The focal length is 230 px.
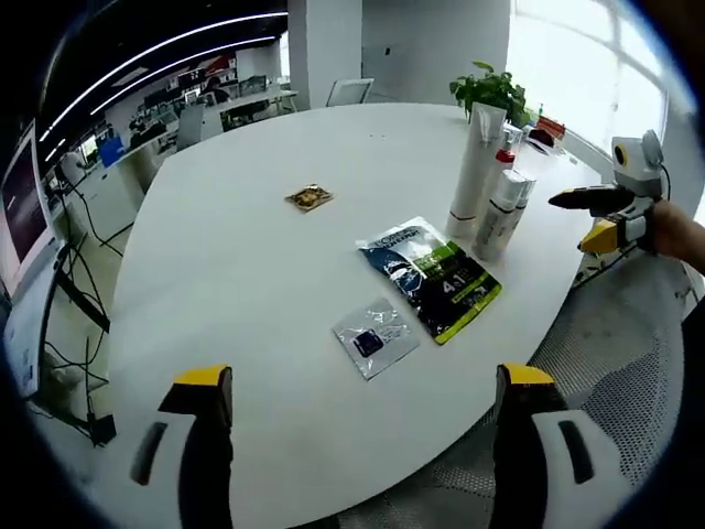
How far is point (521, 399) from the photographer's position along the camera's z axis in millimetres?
62

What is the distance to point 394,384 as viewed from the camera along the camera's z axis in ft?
0.61

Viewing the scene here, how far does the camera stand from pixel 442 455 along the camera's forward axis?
0.461ft

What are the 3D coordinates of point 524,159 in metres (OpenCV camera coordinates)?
(0.612, -0.382, 0.628)

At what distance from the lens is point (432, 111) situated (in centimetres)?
97.1

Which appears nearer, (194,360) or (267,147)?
(194,360)

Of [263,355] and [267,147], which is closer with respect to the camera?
[263,355]

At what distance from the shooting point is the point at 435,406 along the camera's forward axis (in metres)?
0.17

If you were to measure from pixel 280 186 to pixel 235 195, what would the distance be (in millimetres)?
94

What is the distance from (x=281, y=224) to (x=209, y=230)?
13.0cm

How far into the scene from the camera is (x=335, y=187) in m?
0.40

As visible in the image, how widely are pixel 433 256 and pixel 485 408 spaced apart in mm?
189

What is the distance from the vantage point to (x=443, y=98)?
84.41 inches

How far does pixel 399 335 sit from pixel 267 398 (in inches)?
5.50

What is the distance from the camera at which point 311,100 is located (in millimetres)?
2233

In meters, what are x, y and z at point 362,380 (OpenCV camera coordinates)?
(0.004, 0.104, 0.189)

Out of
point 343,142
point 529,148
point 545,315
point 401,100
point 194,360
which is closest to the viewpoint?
point 194,360

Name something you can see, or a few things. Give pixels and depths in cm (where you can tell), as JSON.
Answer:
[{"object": "white round table", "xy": [220, 277], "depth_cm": 26.3}, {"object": "small clear sachet", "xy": [373, 338]}, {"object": "dark green-and-black sachet", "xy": [432, 277], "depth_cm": 26.0}, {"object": "mesh chair", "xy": [617, 364]}, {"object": "potted plant", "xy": [490, 88], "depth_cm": 63.5}, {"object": "small gold sachet", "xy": [310, 197], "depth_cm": 37.6}]
